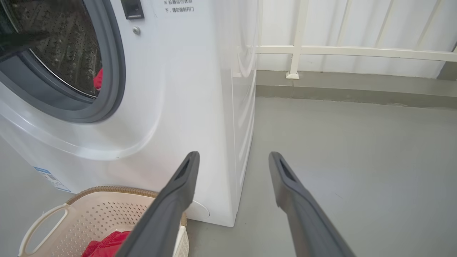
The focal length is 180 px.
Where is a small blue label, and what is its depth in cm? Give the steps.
Location: (50, 178)
Edge pixels: (39, 167), (65, 191)
Apparent span = √((65 − 39)² + (191 − 167)²) = 35 px
True span ≈ 10.7 cm
Distance = focal length × true span / apparent span = 180 × 10.7 / 35 = 55.0 cm
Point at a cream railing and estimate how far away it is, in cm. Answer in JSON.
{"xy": [339, 50], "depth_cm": 92.4}
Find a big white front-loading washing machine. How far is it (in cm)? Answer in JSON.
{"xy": [200, 107], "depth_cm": 23.0}
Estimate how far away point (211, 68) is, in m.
0.19
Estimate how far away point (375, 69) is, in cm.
105.5
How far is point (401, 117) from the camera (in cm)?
81.9
